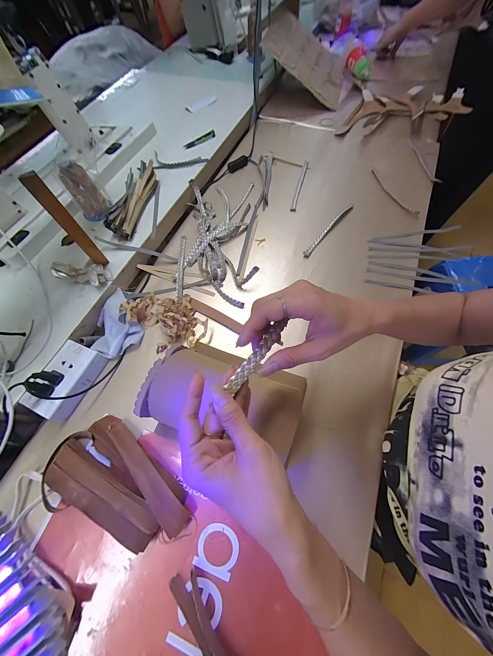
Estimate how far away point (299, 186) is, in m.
0.59
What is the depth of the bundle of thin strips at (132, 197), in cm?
54.2
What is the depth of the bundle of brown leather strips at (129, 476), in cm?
33.7
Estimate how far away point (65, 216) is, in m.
0.41
